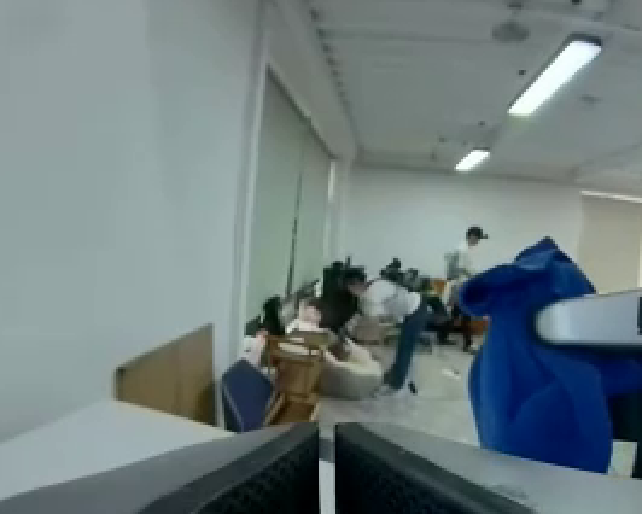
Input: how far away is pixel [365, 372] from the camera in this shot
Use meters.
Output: 3.18 m
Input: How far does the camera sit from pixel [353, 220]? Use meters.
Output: 4.67 m
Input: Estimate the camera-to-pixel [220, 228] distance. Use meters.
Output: 1.62 m
